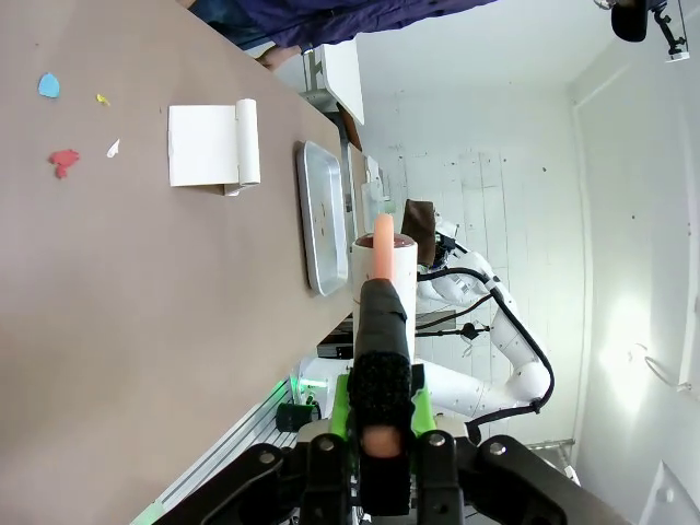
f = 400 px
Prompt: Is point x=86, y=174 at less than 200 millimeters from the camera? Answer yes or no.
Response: no

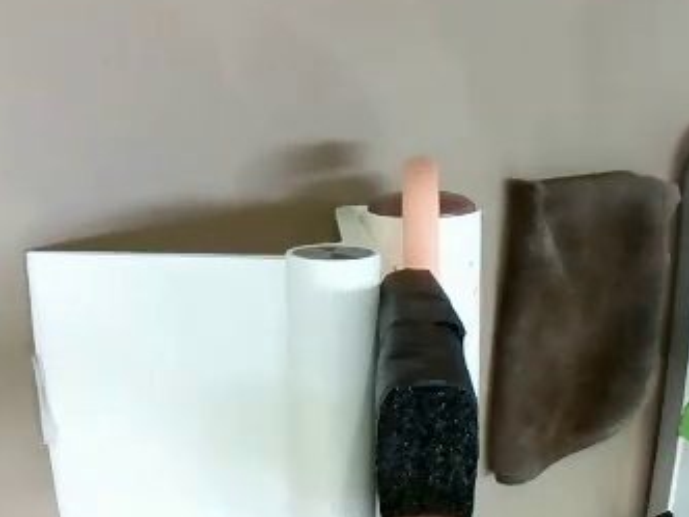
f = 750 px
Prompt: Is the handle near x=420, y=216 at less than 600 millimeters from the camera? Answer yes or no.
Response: yes

